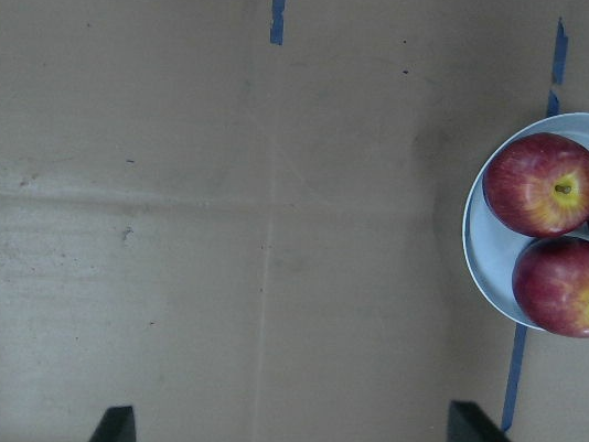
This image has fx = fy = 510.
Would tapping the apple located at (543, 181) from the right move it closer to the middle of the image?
yes
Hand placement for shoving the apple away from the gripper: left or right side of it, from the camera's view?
left
